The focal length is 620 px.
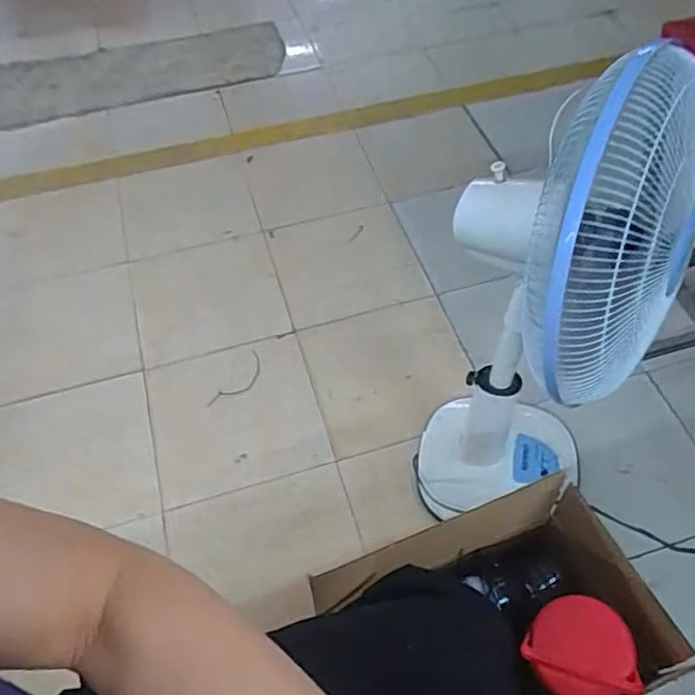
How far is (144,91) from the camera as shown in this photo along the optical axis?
213.4 cm

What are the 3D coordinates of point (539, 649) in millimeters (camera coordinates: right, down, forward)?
(264, 418, 831)

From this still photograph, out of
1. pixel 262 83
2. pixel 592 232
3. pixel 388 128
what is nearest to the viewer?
pixel 592 232

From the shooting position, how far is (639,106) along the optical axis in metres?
0.596

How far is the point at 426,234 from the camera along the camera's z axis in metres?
1.768

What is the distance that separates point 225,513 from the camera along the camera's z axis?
4.448 feet

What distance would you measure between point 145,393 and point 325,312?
0.541 m

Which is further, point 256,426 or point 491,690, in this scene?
point 256,426

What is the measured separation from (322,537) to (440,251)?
0.854 meters

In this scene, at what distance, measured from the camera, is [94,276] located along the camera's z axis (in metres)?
1.737

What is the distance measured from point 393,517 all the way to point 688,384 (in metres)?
0.773

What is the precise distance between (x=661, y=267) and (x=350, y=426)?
0.894 meters

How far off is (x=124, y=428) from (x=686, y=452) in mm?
1296

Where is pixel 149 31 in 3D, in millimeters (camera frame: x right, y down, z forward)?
(-720, -1149, 2335)

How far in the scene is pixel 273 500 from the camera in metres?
1.370

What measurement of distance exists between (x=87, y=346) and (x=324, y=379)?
0.621 meters

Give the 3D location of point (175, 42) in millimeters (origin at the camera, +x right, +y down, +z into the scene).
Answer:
(-632, -1119, 2355)

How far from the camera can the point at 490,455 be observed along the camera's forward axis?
124.1cm

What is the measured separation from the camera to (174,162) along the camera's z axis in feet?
6.408

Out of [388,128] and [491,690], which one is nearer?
[491,690]

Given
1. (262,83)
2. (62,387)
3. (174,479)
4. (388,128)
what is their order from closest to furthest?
(174,479) → (62,387) → (388,128) → (262,83)

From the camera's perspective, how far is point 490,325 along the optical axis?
66.00 inches

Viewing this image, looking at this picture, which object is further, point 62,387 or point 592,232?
point 62,387
